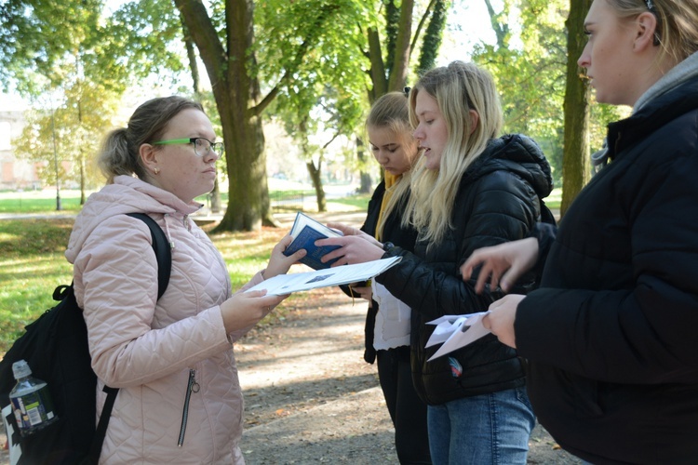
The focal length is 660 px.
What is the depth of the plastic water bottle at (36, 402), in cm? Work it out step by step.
Opposite edges: (18, 360), (41, 430)
Actual size ≈ 25.0 cm
Apparent size = √((41 − 18)² + (430 − 360)²) = 74 px
Depth = focal length × actual size ÷ apparent size = 660 × 25.0 ÷ 74 = 223.0 cm
